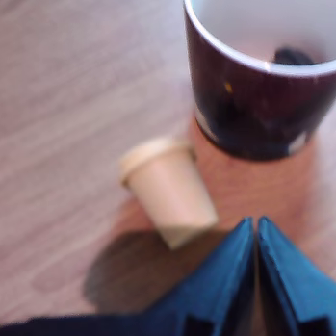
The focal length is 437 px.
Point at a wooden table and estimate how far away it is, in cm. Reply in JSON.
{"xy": [31, 64], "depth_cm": 24.7}
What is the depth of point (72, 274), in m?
0.187
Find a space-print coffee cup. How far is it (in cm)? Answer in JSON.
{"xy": [281, 45], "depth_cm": 23.2}
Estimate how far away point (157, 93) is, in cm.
24.4
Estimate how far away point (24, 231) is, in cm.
19.4
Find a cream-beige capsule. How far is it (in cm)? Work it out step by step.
Location: (168, 192)
Edges: (144, 142), (197, 235)
Apparent span = sqrt((197 - 144)^2 + (235 - 142)^2) = 107 px
Real span: about 4.5 cm
Depth = focal length * real span / apparent span = 437 * 4.5 / 107 = 18.4 cm
